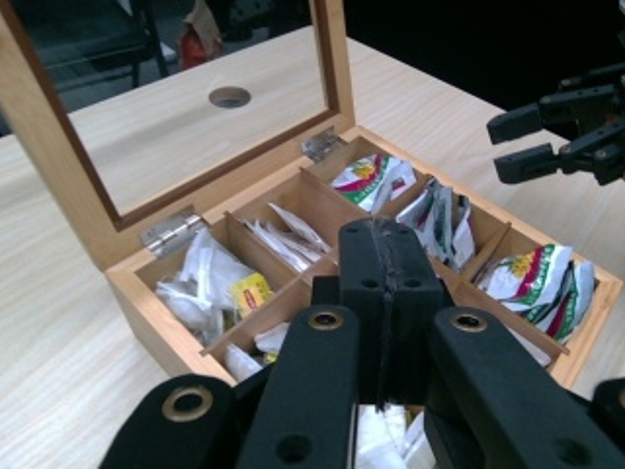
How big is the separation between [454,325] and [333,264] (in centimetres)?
20.0

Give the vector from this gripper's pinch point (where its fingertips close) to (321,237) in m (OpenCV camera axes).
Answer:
(-0.009, -0.005, 0.212)

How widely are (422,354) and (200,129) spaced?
0.237 metres

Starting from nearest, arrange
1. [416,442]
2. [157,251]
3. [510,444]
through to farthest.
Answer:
[510,444]
[416,442]
[157,251]

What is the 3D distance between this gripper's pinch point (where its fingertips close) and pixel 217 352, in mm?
139

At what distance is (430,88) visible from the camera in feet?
1.834

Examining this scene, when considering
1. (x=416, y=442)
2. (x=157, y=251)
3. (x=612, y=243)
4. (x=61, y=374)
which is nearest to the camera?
(x=416, y=442)

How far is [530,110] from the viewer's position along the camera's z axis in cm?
32.0

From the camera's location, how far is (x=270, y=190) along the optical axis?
11.90 inches

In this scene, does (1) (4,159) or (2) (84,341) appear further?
(1) (4,159)

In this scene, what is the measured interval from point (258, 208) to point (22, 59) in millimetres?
152

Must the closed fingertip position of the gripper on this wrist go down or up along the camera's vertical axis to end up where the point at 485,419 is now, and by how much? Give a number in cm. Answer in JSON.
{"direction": "down", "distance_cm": 1.7}

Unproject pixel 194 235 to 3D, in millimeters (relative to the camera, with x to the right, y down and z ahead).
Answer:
(-74, 1, 272)

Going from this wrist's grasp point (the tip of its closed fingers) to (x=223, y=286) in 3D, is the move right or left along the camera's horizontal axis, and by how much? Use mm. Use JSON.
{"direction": "left", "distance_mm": 68}

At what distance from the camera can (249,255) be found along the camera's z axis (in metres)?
0.281

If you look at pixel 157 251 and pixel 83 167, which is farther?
pixel 157 251

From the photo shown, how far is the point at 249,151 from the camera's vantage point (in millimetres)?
303

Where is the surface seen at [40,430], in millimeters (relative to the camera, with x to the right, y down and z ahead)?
(-161, 116, 259)

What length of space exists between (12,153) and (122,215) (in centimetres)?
26.0

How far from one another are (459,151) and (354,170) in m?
0.186

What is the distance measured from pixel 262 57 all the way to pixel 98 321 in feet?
0.724

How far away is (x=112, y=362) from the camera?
28.9 centimetres

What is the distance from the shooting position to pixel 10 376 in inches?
11.03

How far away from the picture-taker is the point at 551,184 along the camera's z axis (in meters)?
0.439

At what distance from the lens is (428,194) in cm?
30.6

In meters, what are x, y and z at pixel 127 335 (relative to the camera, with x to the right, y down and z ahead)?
(-0.128, 0.070, 0.303)

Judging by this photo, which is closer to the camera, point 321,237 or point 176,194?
point 176,194
